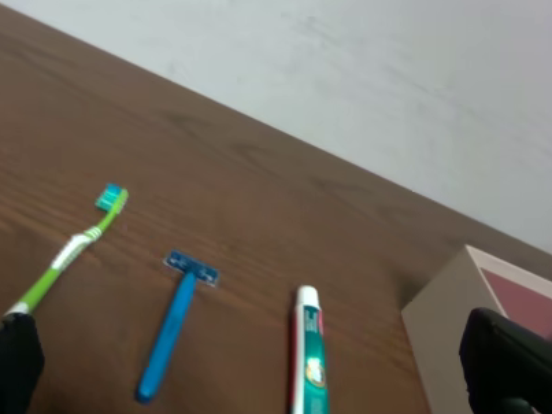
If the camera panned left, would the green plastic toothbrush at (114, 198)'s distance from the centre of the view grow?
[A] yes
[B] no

[B]

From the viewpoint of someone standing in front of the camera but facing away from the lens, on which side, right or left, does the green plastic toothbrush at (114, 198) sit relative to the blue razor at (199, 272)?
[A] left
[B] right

[A]

